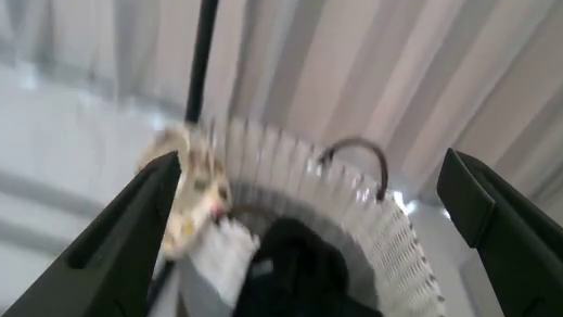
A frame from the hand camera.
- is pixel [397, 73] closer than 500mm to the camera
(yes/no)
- No
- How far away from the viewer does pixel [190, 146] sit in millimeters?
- Depth: 438mm.
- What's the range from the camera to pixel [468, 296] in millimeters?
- Somewhere near 1131mm.
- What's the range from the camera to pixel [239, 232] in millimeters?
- 470mm from the camera.
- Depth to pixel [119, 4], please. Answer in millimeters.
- 1163mm from the camera.
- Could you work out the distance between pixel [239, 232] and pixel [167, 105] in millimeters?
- About 1066mm.
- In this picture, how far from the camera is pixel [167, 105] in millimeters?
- About 1410mm.
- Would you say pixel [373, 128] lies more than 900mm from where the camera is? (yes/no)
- Yes
